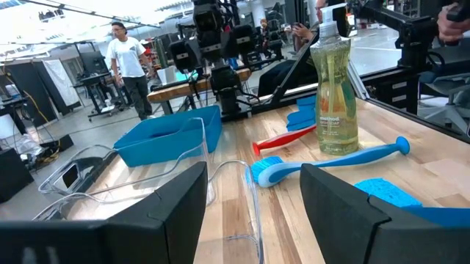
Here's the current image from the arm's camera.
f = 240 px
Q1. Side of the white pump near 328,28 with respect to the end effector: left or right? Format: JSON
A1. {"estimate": "right"}

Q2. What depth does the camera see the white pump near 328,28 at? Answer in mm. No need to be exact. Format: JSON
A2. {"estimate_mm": 367}

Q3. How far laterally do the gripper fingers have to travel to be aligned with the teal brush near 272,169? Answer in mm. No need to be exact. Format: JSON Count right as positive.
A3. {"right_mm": 48}

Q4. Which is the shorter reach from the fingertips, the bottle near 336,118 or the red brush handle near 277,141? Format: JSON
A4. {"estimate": "bottle"}

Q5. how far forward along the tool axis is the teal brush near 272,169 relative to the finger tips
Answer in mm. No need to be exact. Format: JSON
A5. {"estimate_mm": 262}

